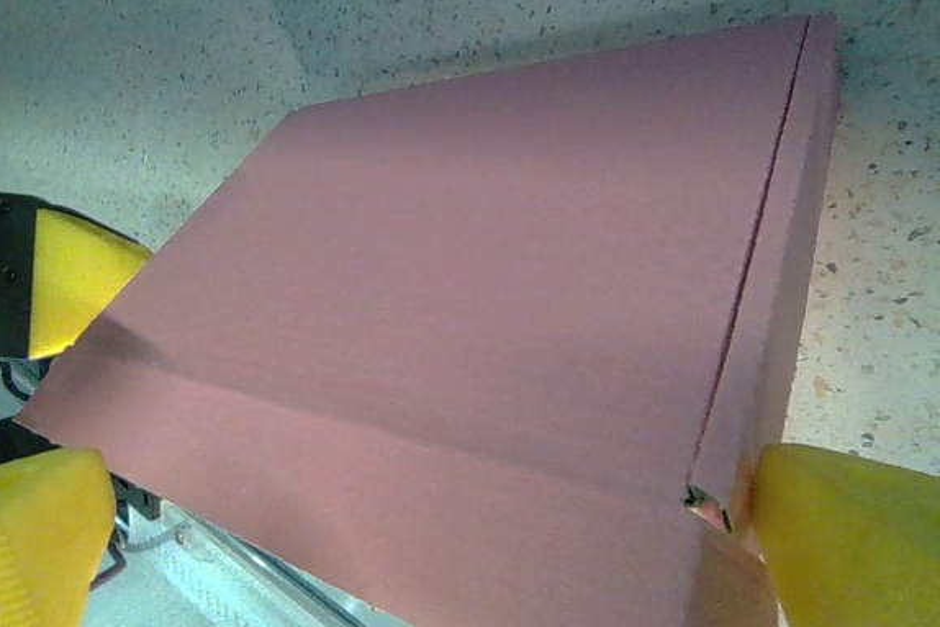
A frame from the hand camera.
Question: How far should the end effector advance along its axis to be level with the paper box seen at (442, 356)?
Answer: 2.7 centimeters

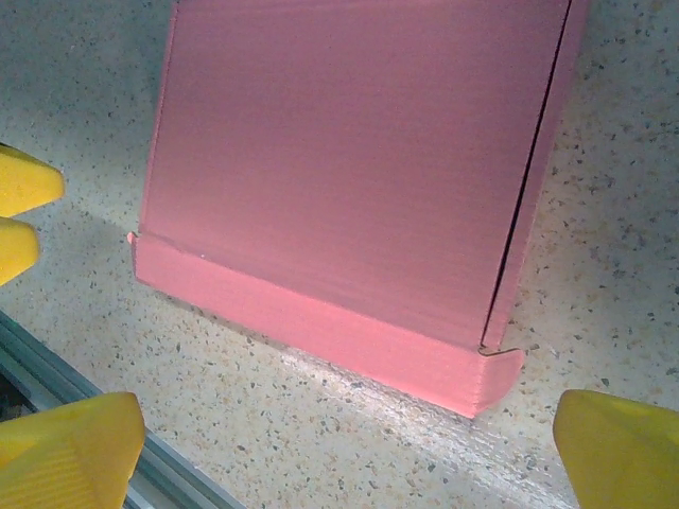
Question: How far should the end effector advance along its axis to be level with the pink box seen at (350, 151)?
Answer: 10.5 centimeters

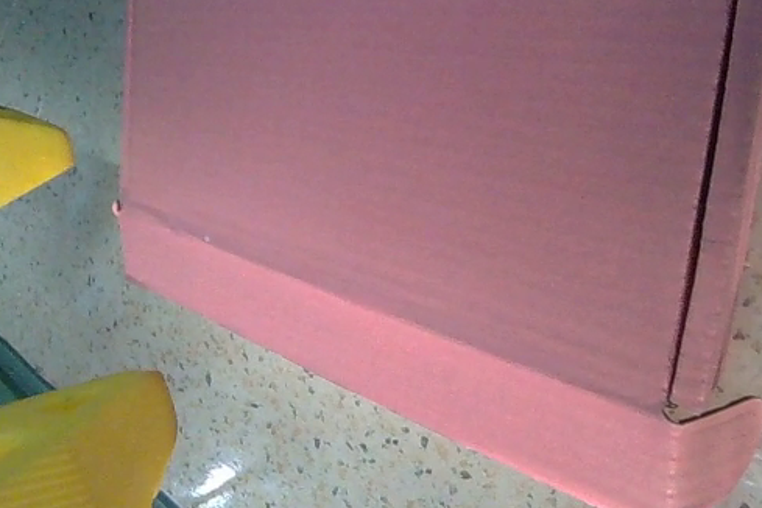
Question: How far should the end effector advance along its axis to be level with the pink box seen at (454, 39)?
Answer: 6.2 centimeters

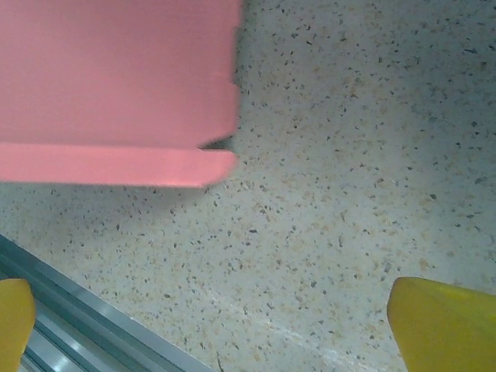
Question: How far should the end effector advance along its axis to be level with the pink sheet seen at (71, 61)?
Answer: 17.9 centimeters

